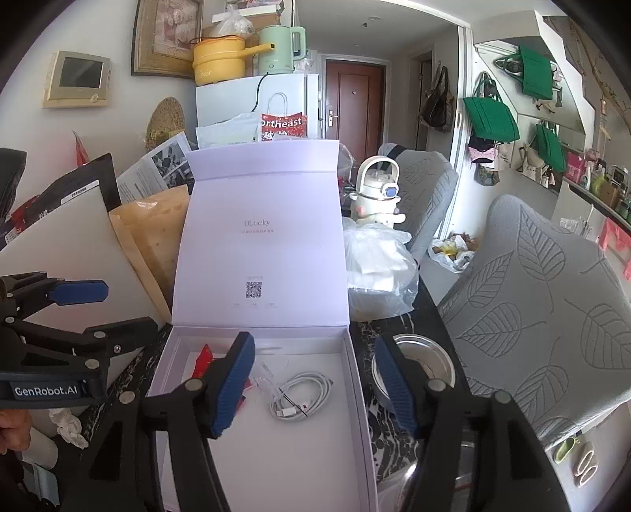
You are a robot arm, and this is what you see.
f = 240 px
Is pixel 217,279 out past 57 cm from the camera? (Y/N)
N

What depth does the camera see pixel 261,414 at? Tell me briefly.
Pixel 261,414 sits about 23.9 cm away.

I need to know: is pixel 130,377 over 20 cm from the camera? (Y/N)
Y

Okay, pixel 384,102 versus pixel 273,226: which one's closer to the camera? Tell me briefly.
Pixel 273,226, by the look of it.

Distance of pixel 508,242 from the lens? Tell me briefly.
33.9 cm, roughly.

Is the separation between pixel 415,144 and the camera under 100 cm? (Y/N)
N

